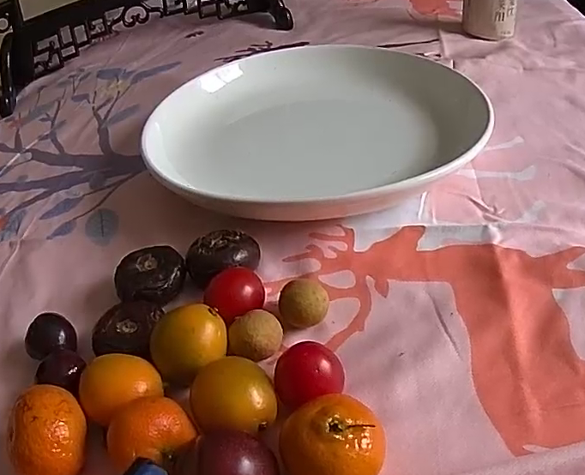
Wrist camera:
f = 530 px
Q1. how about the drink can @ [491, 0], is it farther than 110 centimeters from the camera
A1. no

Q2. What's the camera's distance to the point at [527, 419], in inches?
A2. approx. 8 inches

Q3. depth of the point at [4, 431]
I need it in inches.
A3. approx. 9 inches

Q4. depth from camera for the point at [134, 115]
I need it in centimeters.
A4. approx. 49 centimeters

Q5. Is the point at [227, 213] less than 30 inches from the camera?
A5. yes

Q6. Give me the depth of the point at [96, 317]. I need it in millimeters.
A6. approx. 292 millimeters

